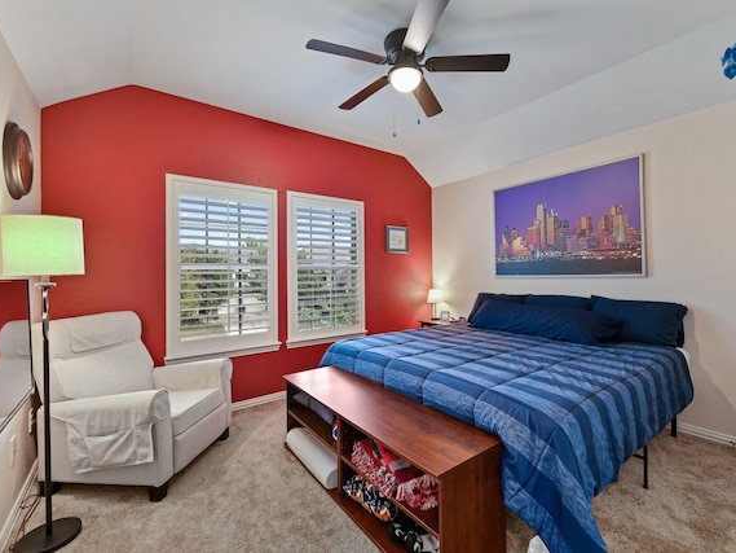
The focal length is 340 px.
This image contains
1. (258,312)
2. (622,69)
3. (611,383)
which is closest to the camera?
(611,383)

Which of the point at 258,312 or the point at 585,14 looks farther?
the point at 258,312

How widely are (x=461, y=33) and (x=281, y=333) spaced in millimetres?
3049

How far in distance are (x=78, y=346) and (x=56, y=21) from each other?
1.96 m

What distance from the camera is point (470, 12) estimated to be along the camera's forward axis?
2106mm

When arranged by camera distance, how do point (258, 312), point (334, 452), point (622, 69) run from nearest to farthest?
point (334, 452) → point (622, 69) → point (258, 312)

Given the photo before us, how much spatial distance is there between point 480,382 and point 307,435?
1.33 meters

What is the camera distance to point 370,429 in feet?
5.64

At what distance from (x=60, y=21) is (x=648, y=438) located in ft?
13.2

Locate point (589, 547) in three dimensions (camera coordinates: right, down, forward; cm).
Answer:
(82, 101, 124)

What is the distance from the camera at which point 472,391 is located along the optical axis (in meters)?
1.75

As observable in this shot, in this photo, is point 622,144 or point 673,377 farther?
point 622,144

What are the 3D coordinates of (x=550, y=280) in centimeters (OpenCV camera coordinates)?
(196, 4, 359)

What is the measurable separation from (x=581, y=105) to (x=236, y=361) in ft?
13.1

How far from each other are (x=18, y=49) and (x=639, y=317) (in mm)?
4564

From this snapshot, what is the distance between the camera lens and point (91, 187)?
2.81 metres

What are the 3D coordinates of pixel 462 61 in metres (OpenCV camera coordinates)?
(0.59, -1.33, 2.10)

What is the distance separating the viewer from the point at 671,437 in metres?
2.60

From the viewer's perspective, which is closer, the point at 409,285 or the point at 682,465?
the point at 682,465

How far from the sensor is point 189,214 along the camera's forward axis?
3192 millimetres

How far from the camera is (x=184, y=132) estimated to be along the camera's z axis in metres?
3.20

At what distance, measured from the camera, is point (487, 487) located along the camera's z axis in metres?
1.47

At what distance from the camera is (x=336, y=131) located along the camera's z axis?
3.88m
